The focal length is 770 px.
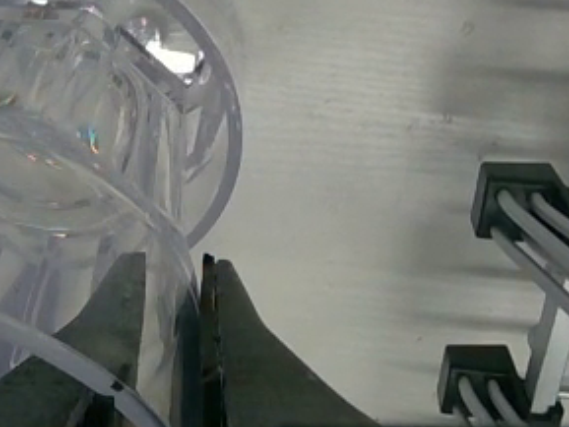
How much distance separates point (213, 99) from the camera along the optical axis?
25.7 cm

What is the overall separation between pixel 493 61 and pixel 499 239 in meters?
0.070

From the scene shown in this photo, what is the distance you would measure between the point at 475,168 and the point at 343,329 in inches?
3.24

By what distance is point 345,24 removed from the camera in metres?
0.250

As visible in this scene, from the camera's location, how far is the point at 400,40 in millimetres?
251

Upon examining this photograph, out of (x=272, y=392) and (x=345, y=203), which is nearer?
(x=272, y=392)

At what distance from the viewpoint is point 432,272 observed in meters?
0.291

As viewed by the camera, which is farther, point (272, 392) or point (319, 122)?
point (319, 122)

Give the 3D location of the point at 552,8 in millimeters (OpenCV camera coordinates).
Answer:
(83, -64, 244)

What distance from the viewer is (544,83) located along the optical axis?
256 mm

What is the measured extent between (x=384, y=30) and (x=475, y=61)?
0.031 m

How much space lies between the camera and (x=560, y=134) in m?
0.263

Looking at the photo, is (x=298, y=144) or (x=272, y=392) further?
(x=298, y=144)

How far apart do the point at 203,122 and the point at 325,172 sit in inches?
1.86

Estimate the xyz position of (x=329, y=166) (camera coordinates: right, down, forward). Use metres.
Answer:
(0.015, -0.017, 0.274)

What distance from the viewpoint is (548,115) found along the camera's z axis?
26.0cm

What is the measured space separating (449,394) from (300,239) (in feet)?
0.257

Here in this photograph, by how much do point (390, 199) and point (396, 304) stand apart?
0.044 metres

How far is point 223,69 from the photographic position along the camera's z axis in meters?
0.253

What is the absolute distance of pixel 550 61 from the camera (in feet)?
0.827

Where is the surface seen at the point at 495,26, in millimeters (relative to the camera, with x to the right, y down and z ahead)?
(66, -60, 248)
